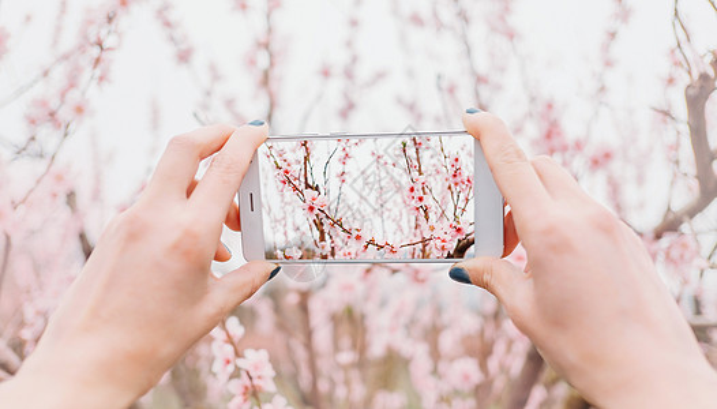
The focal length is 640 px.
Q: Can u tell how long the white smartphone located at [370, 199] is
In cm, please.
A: 14.1 cm
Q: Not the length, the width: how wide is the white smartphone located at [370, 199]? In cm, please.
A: 6.9 cm
